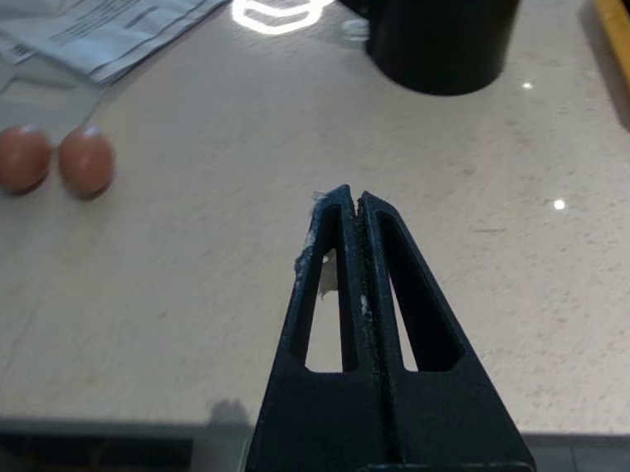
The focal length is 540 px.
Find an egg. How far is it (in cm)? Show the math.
Location: (85, 151)
Endpoints: (72, 132), (101, 191)
Size in the image = sqrt((101 - 72)**2 + (191 - 132)**2) = 66 px
Physical size ~ 5.2 cm
Distance from the camera = focal length * physical size / size in the image = 540 * 5.2 / 66 = 42.5 cm
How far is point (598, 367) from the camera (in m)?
0.35
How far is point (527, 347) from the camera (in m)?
0.36
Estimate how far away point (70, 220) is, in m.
0.43
